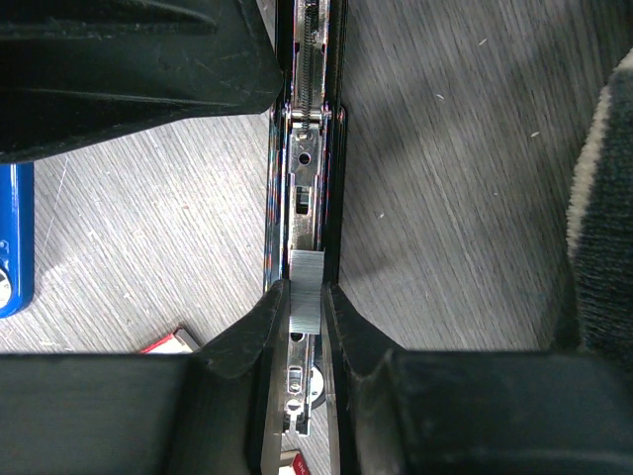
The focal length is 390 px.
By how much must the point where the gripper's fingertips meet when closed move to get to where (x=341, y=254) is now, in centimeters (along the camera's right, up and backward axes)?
(1.6, 1.2, -3.1)

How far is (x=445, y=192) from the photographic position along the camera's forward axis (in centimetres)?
16.9

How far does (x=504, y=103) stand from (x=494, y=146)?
1.7cm

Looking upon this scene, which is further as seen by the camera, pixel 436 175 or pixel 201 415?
pixel 436 175

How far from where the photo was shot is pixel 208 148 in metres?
0.169

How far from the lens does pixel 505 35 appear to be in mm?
148

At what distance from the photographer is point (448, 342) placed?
192 millimetres

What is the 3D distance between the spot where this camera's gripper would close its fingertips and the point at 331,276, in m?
0.019

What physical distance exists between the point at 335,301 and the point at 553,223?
4.57 inches

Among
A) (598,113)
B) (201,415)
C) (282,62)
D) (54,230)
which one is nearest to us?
(201,415)

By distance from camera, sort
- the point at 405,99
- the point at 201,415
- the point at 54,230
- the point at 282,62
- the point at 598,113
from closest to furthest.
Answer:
the point at 201,415
the point at 598,113
the point at 282,62
the point at 405,99
the point at 54,230

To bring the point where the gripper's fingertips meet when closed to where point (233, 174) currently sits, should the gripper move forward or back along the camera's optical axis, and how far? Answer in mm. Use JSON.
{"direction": "forward", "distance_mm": 23}

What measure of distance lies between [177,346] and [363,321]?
0.407ft

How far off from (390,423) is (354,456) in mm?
31

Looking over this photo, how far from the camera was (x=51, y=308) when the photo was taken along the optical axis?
19.9 centimetres

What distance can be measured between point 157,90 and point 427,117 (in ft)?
0.364

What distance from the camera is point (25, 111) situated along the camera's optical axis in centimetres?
7.0

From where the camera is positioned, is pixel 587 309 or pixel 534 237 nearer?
pixel 587 309

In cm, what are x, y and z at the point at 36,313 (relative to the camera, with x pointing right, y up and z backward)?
(-14.4, -3.7, -20.1)

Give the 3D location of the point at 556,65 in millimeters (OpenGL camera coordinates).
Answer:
(96, 69, -151)

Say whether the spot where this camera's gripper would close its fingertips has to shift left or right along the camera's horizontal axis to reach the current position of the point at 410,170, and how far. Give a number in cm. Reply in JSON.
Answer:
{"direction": "right", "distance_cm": 4.5}

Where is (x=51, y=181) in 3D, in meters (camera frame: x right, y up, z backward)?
(-0.120, 0.028, -0.178)

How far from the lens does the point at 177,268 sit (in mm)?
188

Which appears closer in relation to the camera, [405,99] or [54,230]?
[405,99]

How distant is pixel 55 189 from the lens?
7.04 inches

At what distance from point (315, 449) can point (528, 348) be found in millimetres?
127

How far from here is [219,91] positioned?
0.321ft
